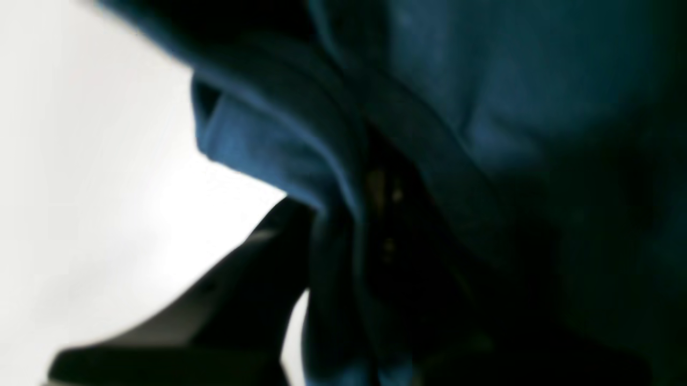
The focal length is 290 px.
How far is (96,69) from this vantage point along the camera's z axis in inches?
5.16

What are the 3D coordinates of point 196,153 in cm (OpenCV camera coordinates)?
(-6.8, -1.9, 12.9)

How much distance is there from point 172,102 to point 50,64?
0.222ft

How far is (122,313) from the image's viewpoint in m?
0.157

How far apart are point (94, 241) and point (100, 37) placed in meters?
0.100

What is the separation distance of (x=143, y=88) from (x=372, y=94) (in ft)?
0.340

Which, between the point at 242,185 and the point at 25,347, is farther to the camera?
the point at 25,347

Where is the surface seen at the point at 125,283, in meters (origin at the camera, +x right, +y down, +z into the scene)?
(-0.118, 0.046, 0.153)

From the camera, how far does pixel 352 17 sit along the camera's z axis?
0.100m

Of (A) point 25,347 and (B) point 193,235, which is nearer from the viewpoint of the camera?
(B) point 193,235

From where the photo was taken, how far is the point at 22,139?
14.6cm

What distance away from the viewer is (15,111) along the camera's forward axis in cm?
14.3

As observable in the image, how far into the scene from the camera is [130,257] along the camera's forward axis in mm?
148

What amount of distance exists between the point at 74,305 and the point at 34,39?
140mm

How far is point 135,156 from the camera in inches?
5.35

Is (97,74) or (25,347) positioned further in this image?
(25,347)

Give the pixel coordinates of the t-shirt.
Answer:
(483, 133)

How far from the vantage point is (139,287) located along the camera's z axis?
151 mm
